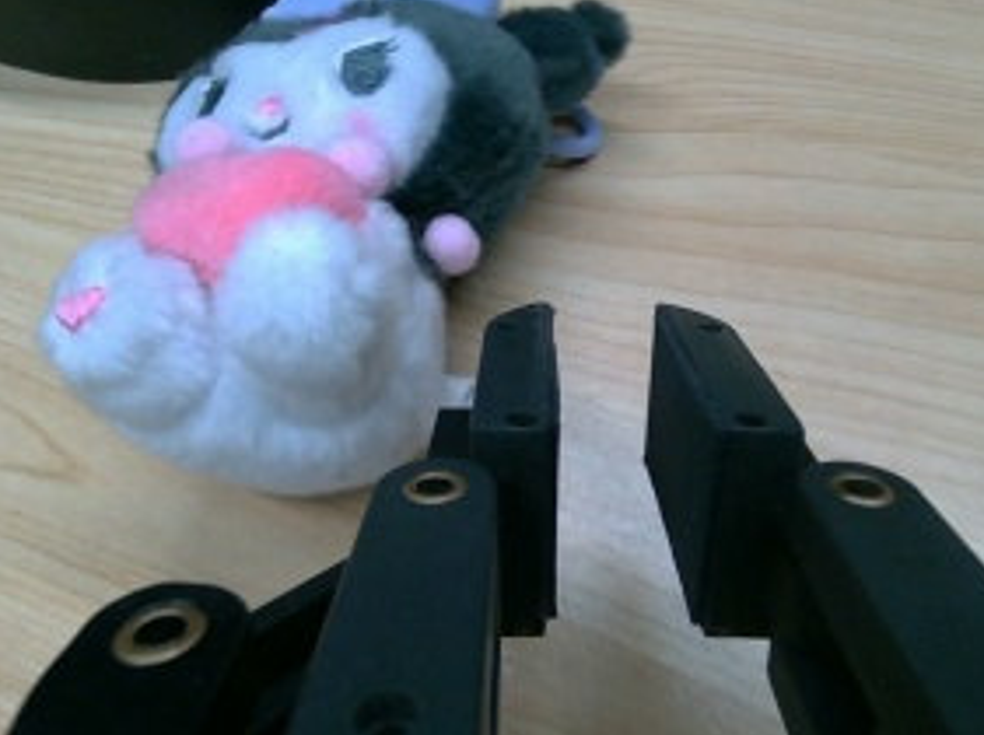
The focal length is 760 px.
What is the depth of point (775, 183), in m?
0.177
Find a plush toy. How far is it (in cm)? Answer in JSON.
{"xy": [365, 127], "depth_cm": 12.2}
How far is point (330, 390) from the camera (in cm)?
9.8
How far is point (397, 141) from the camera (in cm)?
12.2
